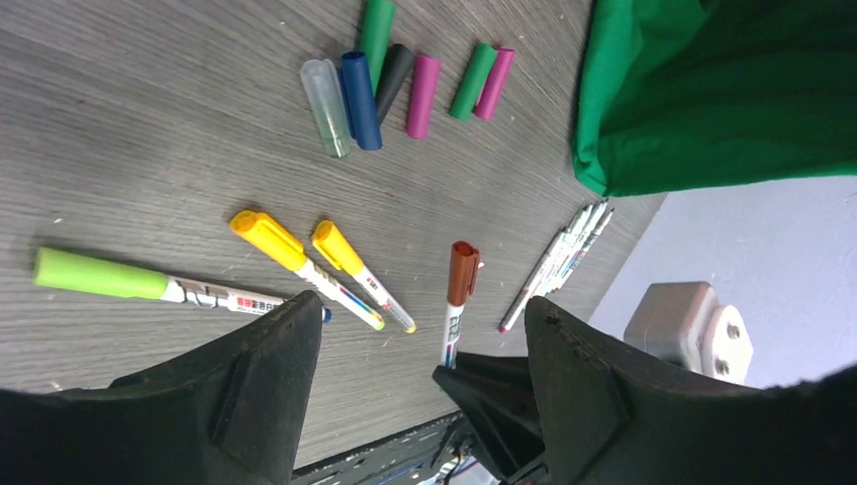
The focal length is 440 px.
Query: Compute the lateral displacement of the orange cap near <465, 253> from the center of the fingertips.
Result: Measured left/right from the fingertips, the orange cap near <465, 253> sits 2.1 cm to the right.
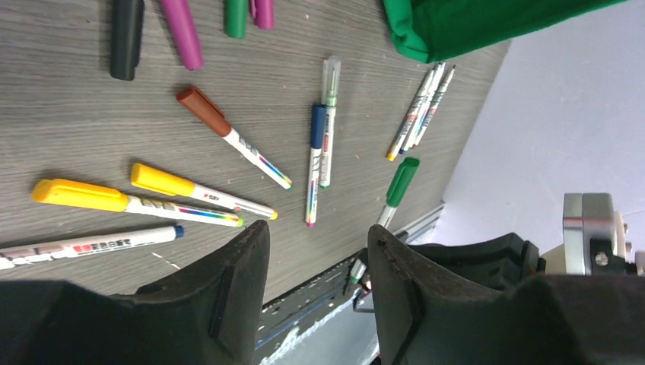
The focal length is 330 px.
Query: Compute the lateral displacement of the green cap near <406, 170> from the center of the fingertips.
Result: Measured left/right from the fingertips, the green cap near <406, 170> sits 6.2 cm to the right.
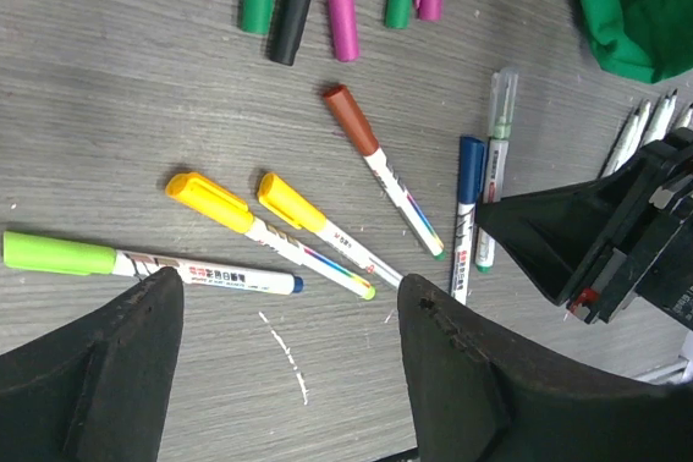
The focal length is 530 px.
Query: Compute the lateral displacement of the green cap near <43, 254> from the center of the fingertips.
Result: Measured left/right from the fingertips, the green cap near <43, 254> sits 9.2 cm to the left.
